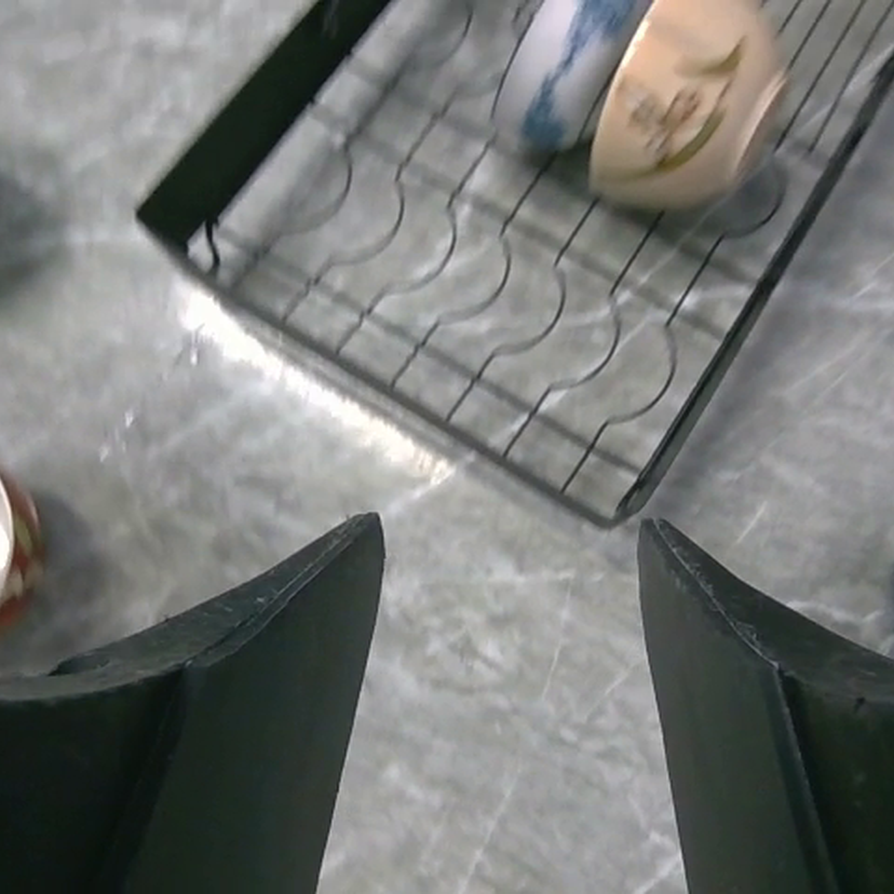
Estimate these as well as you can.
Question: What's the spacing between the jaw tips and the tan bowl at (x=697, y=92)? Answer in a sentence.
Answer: The tan bowl at (x=697, y=92) lies roughly 26.5 cm from the fingertips.

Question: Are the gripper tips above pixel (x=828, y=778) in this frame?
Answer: Yes.

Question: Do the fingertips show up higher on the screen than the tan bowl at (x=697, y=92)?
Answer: No.

